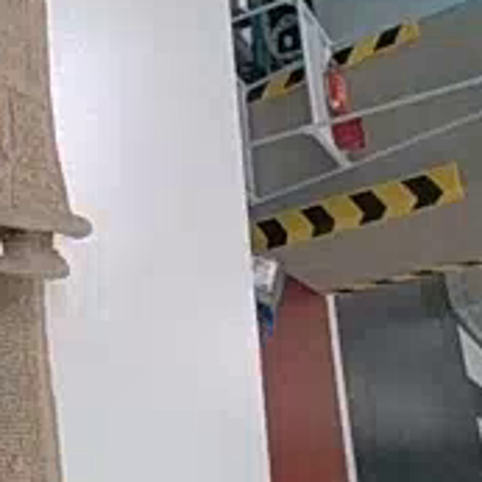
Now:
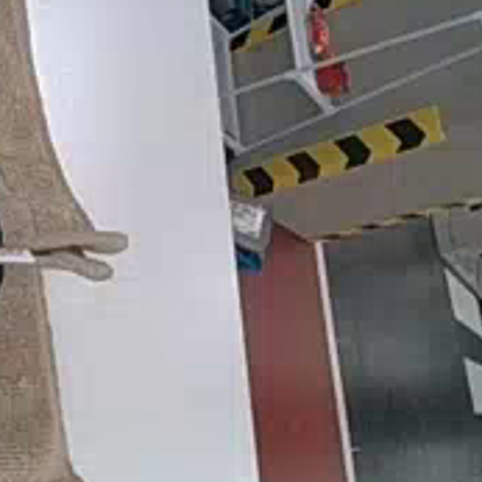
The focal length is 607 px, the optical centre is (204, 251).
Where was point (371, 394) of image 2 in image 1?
[383, 454]
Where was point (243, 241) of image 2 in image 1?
[257, 293]
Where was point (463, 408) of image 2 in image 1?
[477, 471]
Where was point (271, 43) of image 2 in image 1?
[288, 97]
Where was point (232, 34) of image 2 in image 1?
[249, 87]
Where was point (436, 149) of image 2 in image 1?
[453, 206]
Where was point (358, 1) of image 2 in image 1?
[375, 58]
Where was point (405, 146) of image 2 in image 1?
[421, 202]
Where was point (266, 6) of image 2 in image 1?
[283, 61]
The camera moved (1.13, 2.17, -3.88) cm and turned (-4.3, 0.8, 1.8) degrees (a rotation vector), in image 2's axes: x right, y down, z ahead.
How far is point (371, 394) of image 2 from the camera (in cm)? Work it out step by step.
In image 1: (383, 454)
Lens distortion: small
Without the rotation = (383, 454) rotated by (4.3, -0.8, -1.8) degrees = (376, 398)
Shift in x = 376 - 371 = 5 px, too small to triangulate
Estimated depth ≈ 346.3 cm
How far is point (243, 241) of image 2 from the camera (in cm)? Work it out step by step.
In image 1: (257, 293)
Lens distortion: small
Without the rotation = (257, 293) rotated by (4.3, -0.8, -1.8) degrees = (249, 246)
Shift in x = 249 - 243 = 6 px, too small to triangulate
Estimated depth ≈ 214.6 cm
